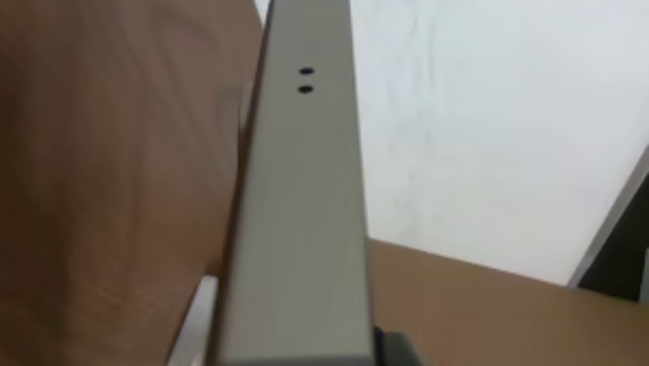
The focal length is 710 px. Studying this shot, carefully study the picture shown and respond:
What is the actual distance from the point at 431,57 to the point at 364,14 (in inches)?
2.99

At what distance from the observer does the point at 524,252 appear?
97.1 centimetres

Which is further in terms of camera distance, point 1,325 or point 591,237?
point 591,237

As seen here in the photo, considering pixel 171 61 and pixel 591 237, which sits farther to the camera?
pixel 591 237

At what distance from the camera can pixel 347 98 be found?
0.103m

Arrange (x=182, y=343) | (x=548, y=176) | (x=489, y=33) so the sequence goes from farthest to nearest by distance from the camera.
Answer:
(x=548, y=176) → (x=182, y=343) → (x=489, y=33)

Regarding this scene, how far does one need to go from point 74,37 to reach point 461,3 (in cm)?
29.4

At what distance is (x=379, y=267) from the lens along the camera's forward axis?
3.560 feet

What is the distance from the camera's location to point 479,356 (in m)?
1.001

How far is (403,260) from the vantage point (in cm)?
108.4

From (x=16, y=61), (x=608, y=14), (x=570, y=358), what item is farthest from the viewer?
(x=570, y=358)

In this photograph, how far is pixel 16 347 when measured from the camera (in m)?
0.420

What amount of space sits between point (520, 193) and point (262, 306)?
773 mm

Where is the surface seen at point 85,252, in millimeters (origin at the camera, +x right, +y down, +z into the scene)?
(-154, 44, 465)

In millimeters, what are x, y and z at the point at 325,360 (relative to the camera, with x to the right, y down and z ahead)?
(0, 17, 70)

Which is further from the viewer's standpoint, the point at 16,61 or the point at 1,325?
the point at 1,325

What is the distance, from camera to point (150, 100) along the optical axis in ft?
1.617

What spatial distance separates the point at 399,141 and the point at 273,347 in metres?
0.719

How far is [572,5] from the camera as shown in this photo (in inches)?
19.91

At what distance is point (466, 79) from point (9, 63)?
0.403 meters

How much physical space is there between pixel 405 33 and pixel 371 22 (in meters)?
0.031

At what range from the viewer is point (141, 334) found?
0.582m

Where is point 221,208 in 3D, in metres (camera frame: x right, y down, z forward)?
(-0.097, 0.024, 0.679)
